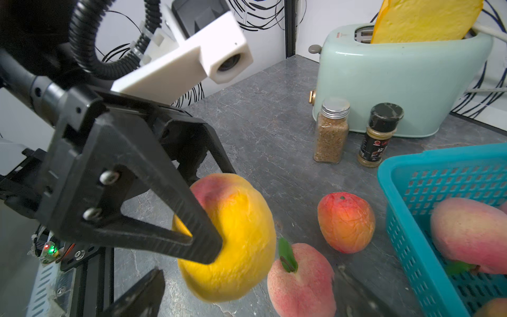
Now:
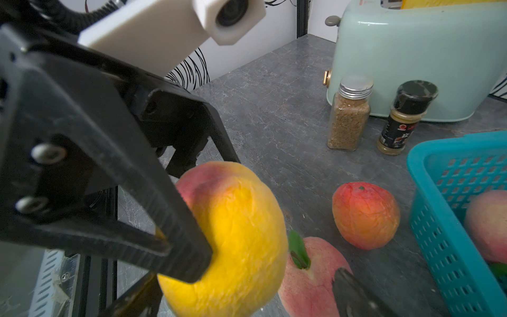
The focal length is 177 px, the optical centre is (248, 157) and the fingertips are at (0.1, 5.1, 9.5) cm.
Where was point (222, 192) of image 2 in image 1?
[226, 198]
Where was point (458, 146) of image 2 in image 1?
[418, 161]
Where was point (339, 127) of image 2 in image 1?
[323, 143]
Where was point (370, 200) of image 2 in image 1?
[349, 208]
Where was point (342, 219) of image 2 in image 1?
[326, 226]
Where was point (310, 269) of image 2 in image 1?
[297, 272]
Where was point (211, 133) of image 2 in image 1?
[210, 150]
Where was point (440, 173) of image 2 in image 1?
[407, 184]
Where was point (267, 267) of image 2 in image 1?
[261, 251]
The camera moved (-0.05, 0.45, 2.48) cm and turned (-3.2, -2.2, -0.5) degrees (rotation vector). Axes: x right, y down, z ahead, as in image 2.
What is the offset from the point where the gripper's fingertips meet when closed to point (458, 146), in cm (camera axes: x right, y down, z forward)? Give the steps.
Match in image 1: (418, 161)
Lens distortion: small
Corrected for the turn = (418, 161) rotated by (3.2, 2.2, 0.5) degrees = (432, 153)
Parallax in x = 432 - 458 = -26 px
Pixels from centre = 432 - 248 = 184 px
Depth = (focal length · move right - pixels from centre · move ahead) / parallax = (177 · (-0.05) - 184 · 2.48) / (-26) = (-8.85 - 456.32) / (-26) = -465.17 / (-26) = 17.9 cm
Right of the camera = (x - centre x) · depth / focal length = (458 - 248) · 17.9 / 177 = 21.2 cm
Down from the camera = (y - centre y) · depth / focal length = (146 - 157) · 17.9 / 177 = -1.1 cm
From the fingertips = (right, down, depth) - fingertips = (21.2, -1.1, 17.9) - (0.1, 5.1, 9.5) = (21.1, -6.2, 8.4) cm
Between the fingers? no
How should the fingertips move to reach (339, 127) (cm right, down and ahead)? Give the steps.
Match in image 1: (323, 143)
Lens distortion: small
Corrected for the turn = (323, 143) rotated by (3.2, 2.2, 0.5) degrees = (332, 133)
Parallax in x = 332 - 339 = -7 px, too small to triangulate
Depth ≈ 28.8 cm
Right of the camera ≈ 14.9 cm
Down from the camera ≈ -4.5 cm
From the fingertips = (right, down, depth) - fingertips = (14.9, -4.5, 28.8) - (0.1, 5.1, 9.5) = (14.8, -9.6, 19.3) cm
Between the fingers? no
